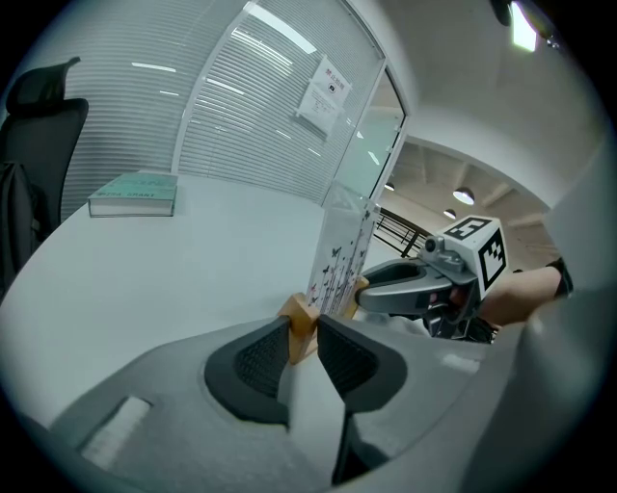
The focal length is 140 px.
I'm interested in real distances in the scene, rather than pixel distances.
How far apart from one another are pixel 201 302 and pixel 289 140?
0.96 m

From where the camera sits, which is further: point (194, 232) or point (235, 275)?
point (194, 232)

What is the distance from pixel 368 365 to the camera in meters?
0.06

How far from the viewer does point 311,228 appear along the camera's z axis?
46.5 cm

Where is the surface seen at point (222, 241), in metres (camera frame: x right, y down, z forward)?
(-0.142, -0.006, 0.226)

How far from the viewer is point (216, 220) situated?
282 mm

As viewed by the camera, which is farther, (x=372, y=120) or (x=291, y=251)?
(x=372, y=120)

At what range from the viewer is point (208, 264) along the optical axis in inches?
6.76

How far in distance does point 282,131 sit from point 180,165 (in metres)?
0.58

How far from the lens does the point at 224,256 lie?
0.20 metres

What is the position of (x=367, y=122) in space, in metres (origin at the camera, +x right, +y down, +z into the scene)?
(0.588, -1.174, 1.096)

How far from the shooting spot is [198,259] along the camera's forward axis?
170 millimetres

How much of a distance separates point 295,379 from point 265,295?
99 mm

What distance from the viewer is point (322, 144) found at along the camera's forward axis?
933mm

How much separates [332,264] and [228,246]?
187 millimetres

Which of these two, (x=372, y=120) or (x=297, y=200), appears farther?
(x=372, y=120)

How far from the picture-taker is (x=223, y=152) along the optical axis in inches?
23.76
